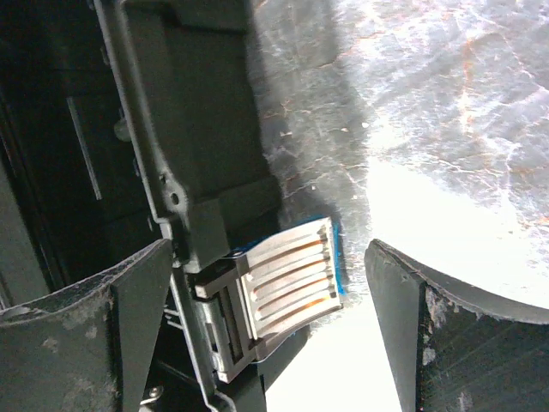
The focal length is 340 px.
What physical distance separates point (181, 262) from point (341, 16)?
15.7cm

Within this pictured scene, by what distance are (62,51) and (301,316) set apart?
0.301m

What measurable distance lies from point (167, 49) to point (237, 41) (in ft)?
0.257

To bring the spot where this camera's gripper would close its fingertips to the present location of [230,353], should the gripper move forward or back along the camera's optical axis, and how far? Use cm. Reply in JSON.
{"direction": "forward", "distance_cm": 2.0}

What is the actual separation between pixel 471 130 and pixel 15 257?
0.288 m

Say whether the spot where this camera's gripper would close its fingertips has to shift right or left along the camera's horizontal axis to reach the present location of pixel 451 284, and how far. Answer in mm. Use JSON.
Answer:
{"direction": "right", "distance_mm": 52}

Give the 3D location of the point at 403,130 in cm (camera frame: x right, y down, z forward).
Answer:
(7.1, -4.2, 18.2)

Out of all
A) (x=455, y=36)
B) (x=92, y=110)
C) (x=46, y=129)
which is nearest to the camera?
(x=455, y=36)

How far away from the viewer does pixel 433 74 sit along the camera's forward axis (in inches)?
6.52

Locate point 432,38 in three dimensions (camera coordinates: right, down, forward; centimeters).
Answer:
(7.7, -8.2, 16.1)

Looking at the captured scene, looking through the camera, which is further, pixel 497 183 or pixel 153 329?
pixel 497 183

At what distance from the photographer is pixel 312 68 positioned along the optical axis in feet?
0.673

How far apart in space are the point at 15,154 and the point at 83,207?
0.252 ft

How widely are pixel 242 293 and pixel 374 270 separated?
7.4cm

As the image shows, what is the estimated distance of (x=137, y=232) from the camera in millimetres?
342

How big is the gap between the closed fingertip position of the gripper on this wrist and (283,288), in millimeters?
62

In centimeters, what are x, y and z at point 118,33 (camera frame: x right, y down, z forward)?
(-6.5, -7.3, 14.1)

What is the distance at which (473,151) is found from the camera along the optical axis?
0.164 metres

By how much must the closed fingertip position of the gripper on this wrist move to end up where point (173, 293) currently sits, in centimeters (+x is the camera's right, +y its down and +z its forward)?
(-4.7, 2.5, 1.5)

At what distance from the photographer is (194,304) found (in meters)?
0.165

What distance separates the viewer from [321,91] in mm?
206

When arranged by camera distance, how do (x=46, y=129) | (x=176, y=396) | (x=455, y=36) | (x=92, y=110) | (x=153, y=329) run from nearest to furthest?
(x=153, y=329), (x=455, y=36), (x=176, y=396), (x=46, y=129), (x=92, y=110)

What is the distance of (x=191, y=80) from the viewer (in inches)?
6.96

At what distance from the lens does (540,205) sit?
15.3cm

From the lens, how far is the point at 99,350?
0.283ft

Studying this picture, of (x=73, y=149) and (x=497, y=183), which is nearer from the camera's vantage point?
(x=497, y=183)

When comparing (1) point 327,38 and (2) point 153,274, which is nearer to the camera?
(2) point 153,274
